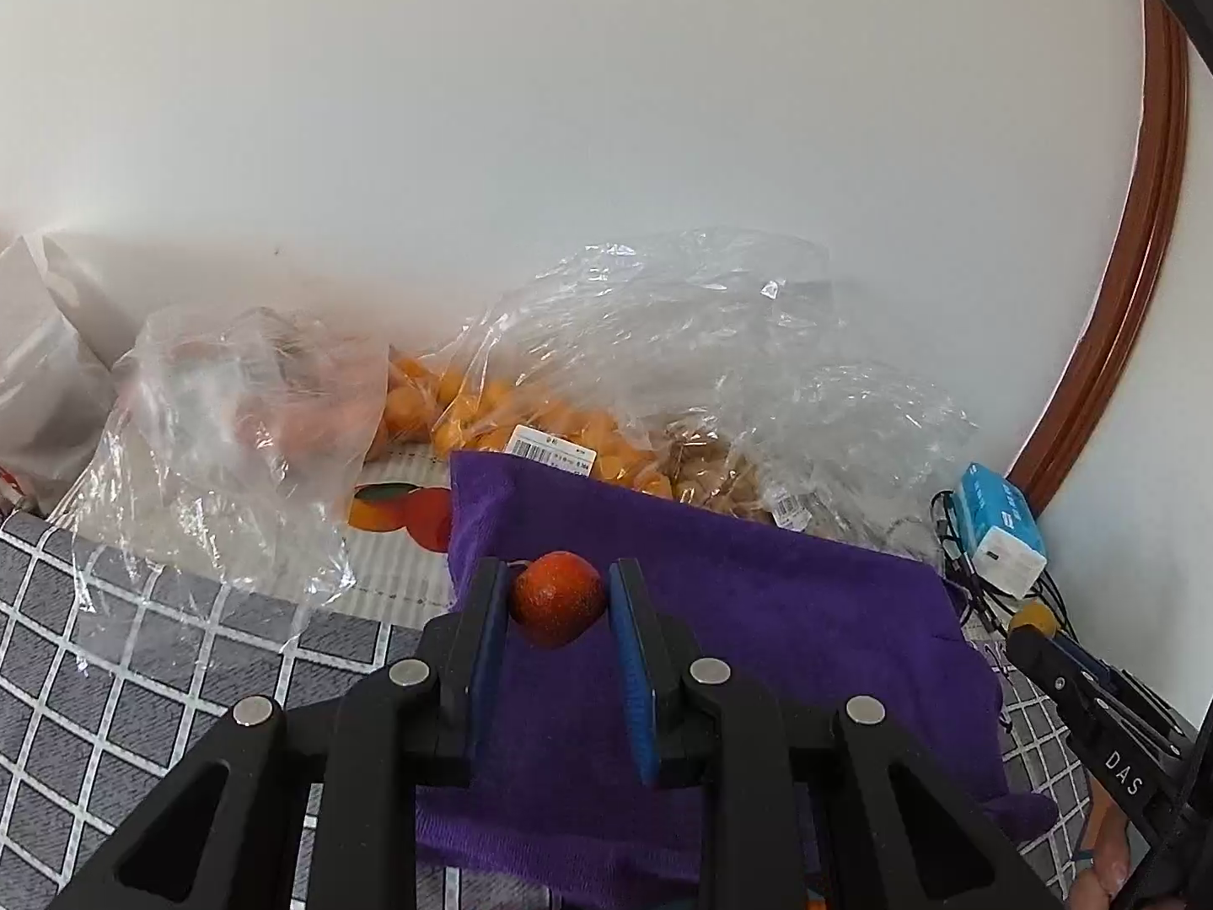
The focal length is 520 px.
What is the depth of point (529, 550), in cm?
27.3
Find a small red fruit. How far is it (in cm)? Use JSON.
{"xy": [557, 595], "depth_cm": 10.7}
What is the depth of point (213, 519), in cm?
22.5
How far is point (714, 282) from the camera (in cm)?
28.9
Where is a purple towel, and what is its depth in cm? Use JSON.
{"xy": [829, 622], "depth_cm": 29.3}
